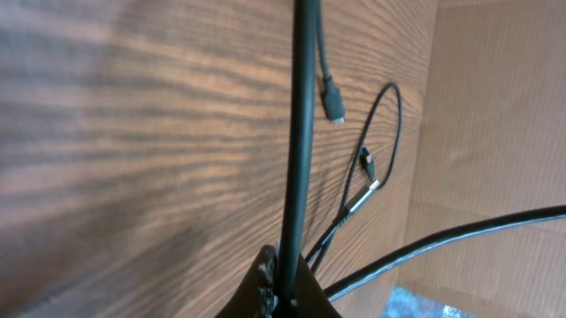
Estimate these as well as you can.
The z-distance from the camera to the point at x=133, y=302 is 10.4 cm.
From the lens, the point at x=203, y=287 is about 13.4 cm away.
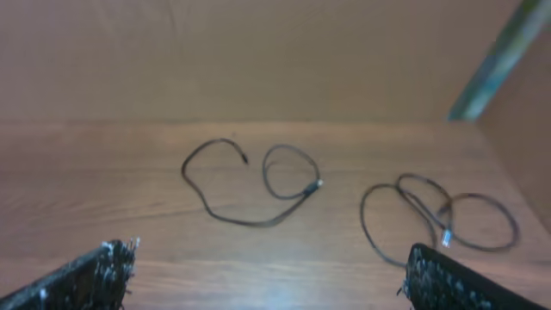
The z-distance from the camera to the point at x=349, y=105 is 71.5 cm.
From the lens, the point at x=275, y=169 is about 64.5 cm away.
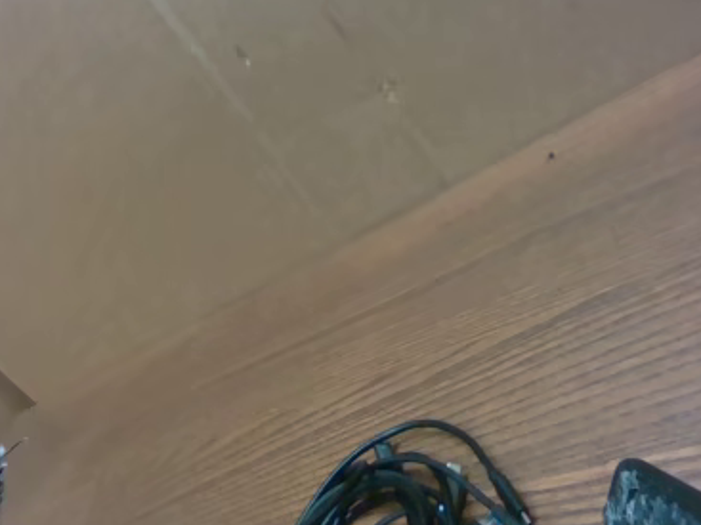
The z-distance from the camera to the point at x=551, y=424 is 32.9 cm.
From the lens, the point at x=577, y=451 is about 30.8 cm away.
